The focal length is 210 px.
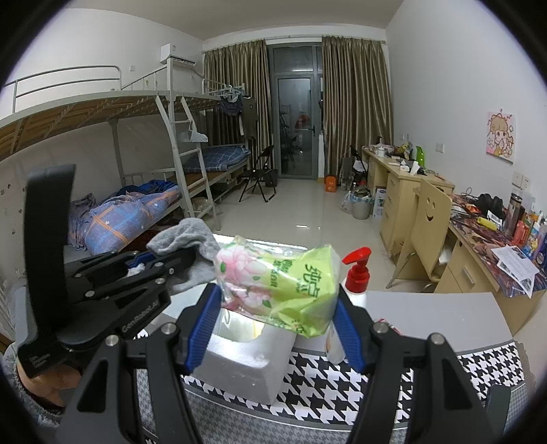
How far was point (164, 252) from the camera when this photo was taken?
0.161 m

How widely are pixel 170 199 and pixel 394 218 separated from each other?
1920 mm

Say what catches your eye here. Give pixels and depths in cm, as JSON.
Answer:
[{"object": "foam box", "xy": [250, 365], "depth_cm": 14.4}, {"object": "houndstooth-covered table", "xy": [342, 386], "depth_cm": 23.8}]

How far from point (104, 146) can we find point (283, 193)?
2.590 m

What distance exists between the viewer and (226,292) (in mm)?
116

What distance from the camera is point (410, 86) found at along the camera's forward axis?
1786 mm

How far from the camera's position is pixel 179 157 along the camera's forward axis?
1522mm

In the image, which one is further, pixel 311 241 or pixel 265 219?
pixel 265 219

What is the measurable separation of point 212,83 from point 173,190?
2.700m

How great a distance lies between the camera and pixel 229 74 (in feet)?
9.679

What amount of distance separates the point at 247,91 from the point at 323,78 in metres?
1.333

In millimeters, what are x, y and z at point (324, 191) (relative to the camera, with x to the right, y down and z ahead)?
(798, -645, 3197)

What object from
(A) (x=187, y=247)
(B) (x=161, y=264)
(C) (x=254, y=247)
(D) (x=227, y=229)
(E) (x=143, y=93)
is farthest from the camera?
(D) (x=227, y=229)

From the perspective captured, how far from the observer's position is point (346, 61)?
2.411 metres

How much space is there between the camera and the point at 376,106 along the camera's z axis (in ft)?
8.849

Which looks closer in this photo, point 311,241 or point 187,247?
point 187,247

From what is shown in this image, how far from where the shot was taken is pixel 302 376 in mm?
262

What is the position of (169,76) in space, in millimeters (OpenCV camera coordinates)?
(-924, -1386, 1300)
